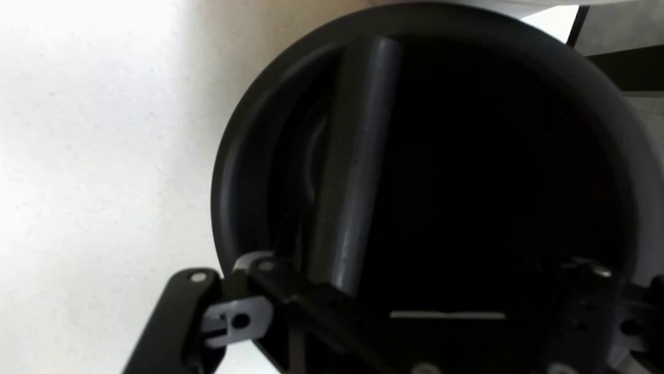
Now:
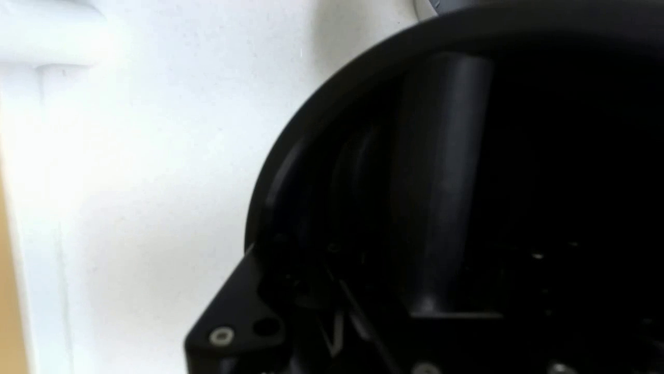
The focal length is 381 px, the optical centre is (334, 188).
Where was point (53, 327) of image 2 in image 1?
out of view
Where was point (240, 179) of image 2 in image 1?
[80, 172]
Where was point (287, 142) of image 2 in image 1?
moved
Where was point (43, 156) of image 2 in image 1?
out of view
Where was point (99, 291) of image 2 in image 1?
out of view
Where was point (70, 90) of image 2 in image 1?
out of view
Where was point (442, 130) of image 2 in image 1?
moved
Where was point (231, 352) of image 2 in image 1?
on the gripper
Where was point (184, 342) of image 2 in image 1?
on the gripper
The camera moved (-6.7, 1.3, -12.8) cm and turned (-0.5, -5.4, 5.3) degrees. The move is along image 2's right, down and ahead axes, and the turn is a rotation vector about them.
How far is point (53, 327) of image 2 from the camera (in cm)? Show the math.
Match in image 1: out of view, so can't triangulate
Depth by eye ~ 54.1 cm
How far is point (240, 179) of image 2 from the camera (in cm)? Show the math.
Match in image 1: (80, 172)
Lens distortion: small
With the camera's turn undone = (80, 172) rotated by (0.5, 5.4, -5.3) degrees = (128, 190)
Disparity in x = 128 - 240 = -112 px
Pixels from centre = 128 - 334 = -206 px
Depth = (focal length * move right - pixels from centre * move ahead) / disparity = (381 * (-6.7) - (-206) * (-12.8)) / (-112) = (-2552.7 - 2636.8) / (-112) = -5189.5 / (-112) = 46.3 cm
